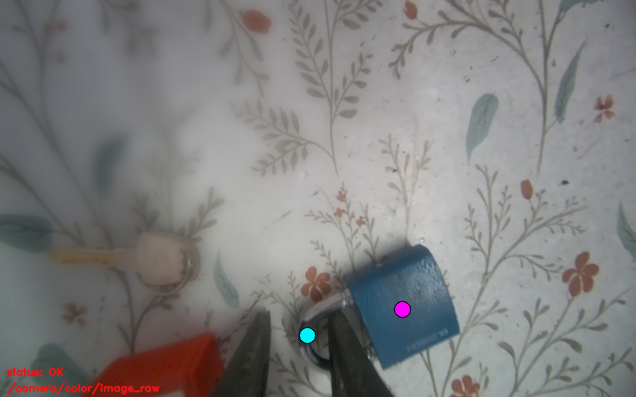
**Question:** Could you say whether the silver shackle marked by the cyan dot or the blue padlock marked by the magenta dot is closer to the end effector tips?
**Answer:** silver shackle

